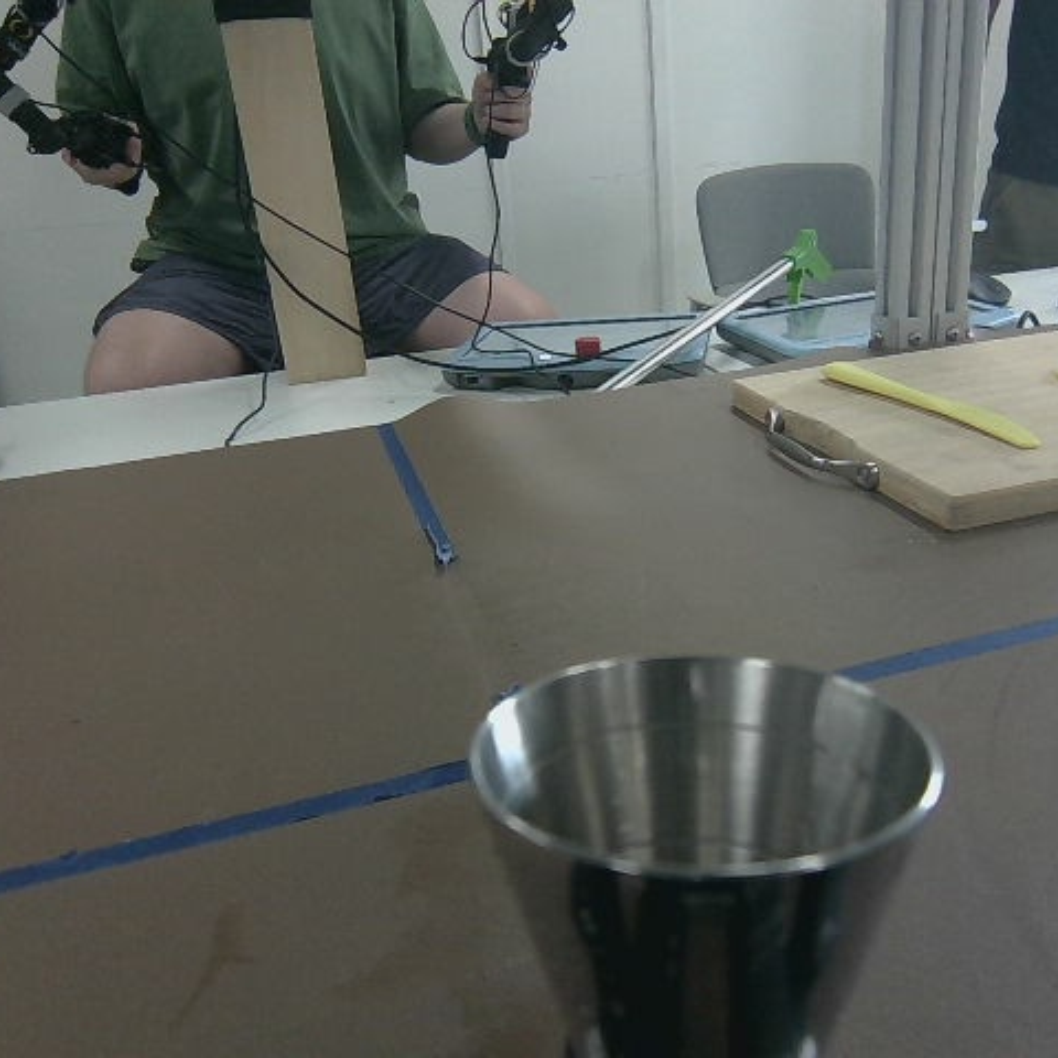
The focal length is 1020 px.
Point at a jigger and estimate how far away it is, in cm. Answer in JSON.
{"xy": [706, 818], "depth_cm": 21.5}
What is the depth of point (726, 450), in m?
0.57
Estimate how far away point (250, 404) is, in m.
1.16
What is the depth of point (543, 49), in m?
1.26
